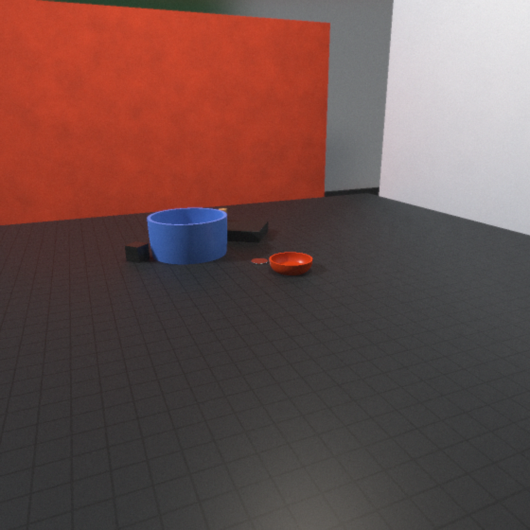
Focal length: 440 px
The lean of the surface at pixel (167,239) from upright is 2°.
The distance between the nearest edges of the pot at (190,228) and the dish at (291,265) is 0.085 m.
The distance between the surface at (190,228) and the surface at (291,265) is 0.152 m.
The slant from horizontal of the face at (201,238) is 88°.
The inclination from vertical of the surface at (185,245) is 3°.
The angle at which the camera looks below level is 19°.
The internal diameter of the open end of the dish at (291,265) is 0.054 m.
